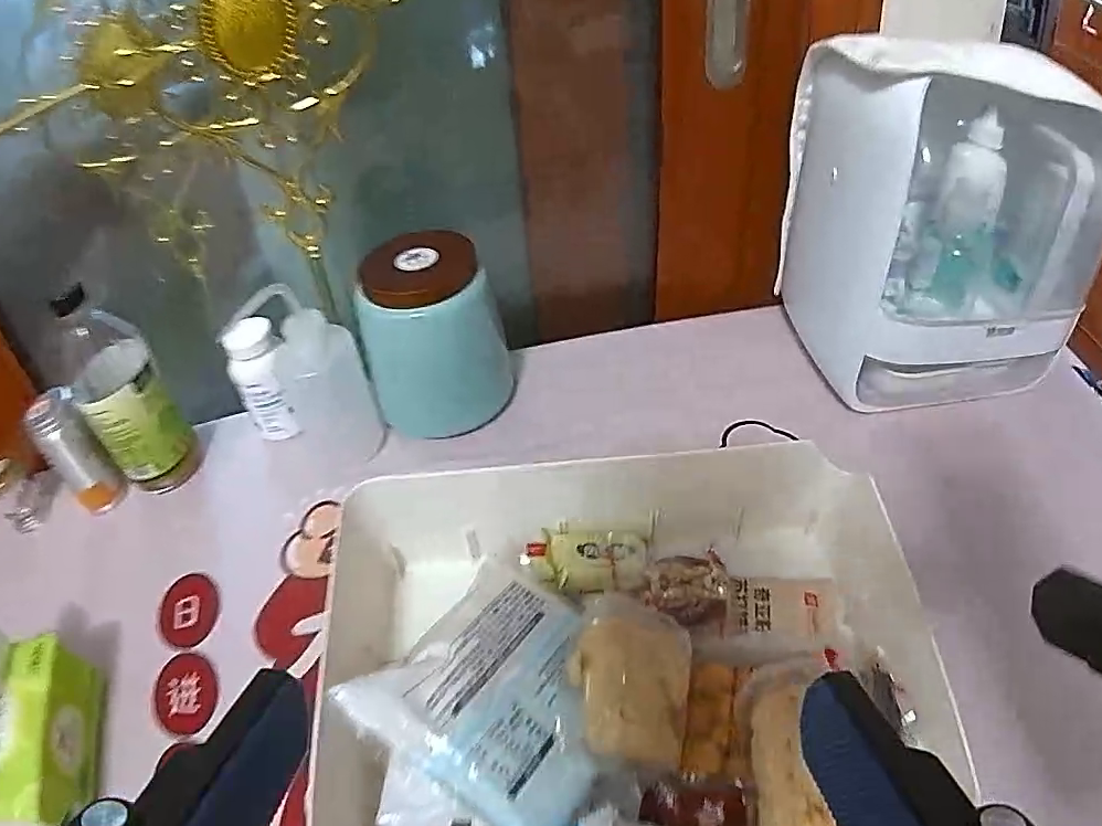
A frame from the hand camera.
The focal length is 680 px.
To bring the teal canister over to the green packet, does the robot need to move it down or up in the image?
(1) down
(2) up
1
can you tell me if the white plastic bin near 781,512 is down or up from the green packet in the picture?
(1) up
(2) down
1
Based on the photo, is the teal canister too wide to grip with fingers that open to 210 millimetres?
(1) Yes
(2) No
2
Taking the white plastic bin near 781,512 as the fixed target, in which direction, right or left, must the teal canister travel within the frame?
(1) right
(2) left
1
